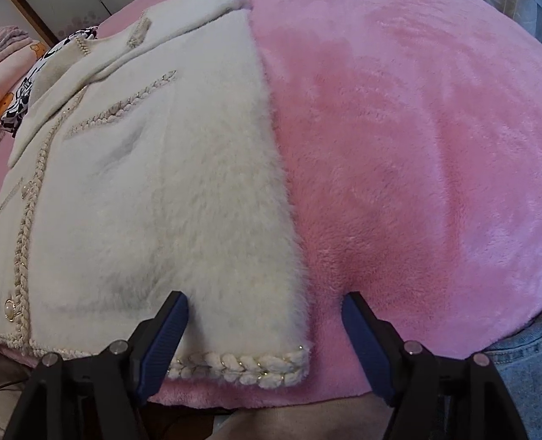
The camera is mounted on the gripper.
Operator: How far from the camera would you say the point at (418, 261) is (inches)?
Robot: 3.8
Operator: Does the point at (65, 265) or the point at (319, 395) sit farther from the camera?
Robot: point at (65, 265)
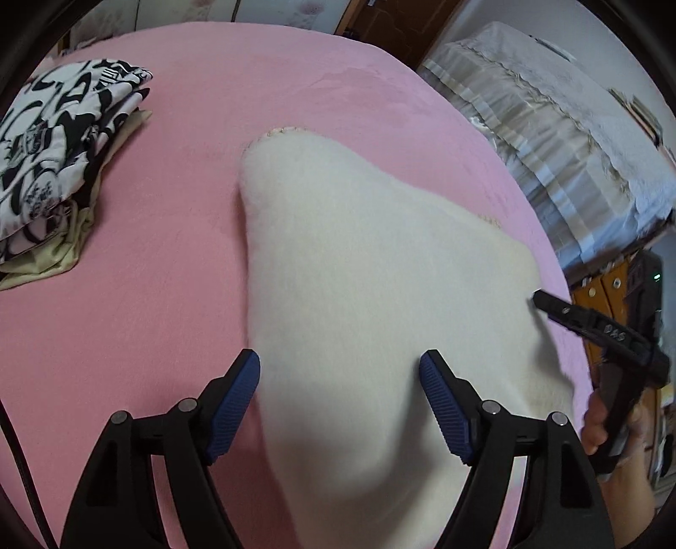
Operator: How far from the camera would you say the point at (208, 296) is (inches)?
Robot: 6.1
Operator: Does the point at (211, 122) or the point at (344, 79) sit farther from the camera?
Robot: point at (344, 79)
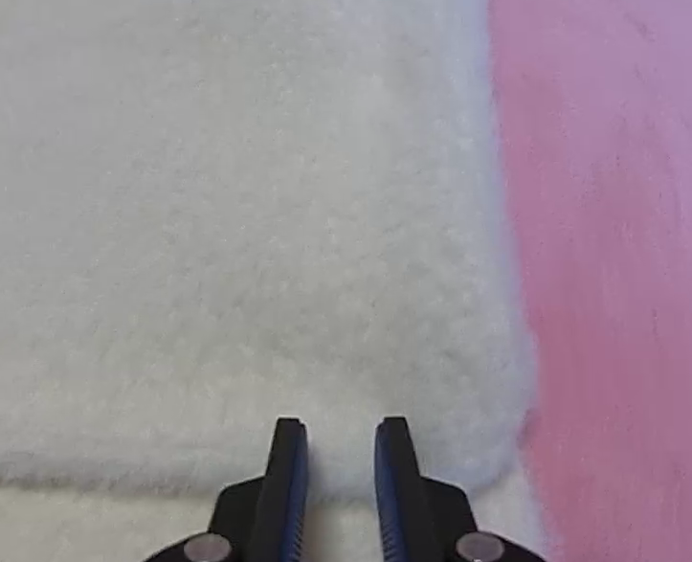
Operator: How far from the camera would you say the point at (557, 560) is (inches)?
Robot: 4.5
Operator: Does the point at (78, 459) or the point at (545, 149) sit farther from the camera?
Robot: point at (545, 149)
